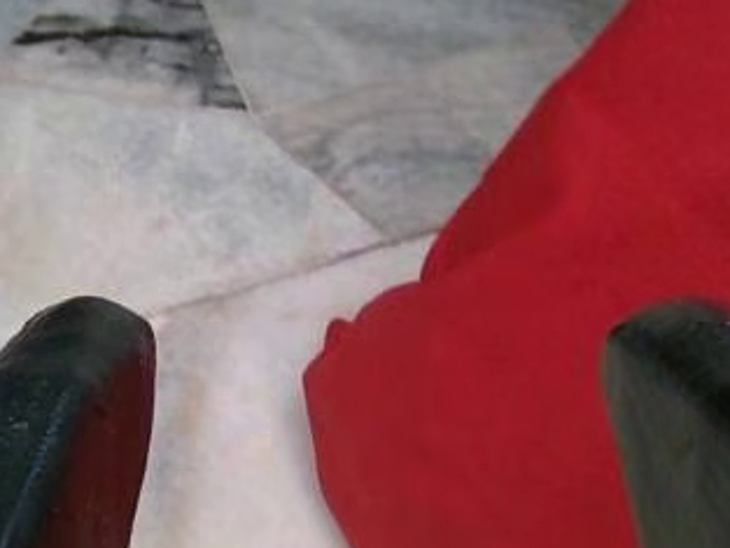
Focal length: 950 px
Could you check which is nearer to the camera, the point at x=206, y=409 or the point at x=497, y=353? Format: JSON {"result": "point at x=497, y=353"}
Range to the point at x=670, y=530? Answer in inches. Format: JSON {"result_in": 3.5}
Which is the far one, the point at x=371, y=383 or the point at x=609, y=239? Format: JSON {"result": "point at x=371, y=383"}
Looking at this photo, what's the depth of the point at x=595, y=89? Answer in inches. Format: JSON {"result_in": 14.2}
Give an estimate of the distance between the point at x=371, y=383 and the point at x=609, y=239. Answer in inches. Format: JSON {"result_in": 7.1}
I want to know how far the point at x=220, y=164 is from the camera. Answer in inches. Format: JSON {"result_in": 26.9}
how far the point at x=670, y=530 from the point at x=206, y=409
Answer in inches. Format: JSON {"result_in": 20.6}
